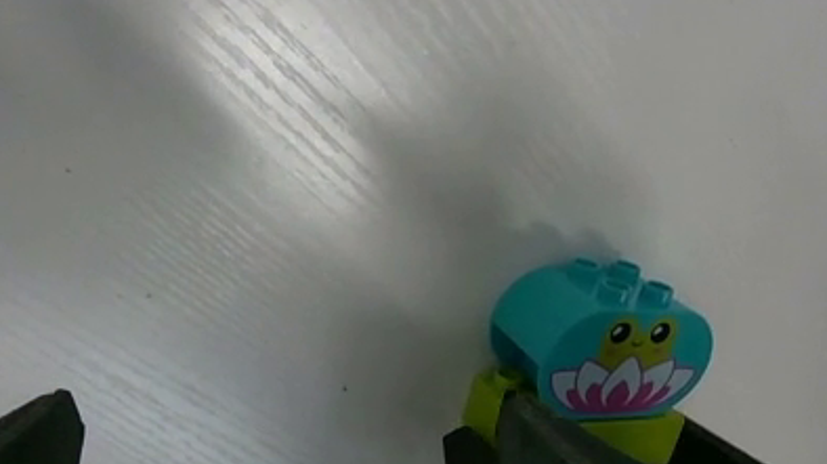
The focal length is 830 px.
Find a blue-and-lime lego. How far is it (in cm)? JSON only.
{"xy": [597, 336], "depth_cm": 23.4}
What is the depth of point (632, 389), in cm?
24.6
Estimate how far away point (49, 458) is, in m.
0.135
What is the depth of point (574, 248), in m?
0.261
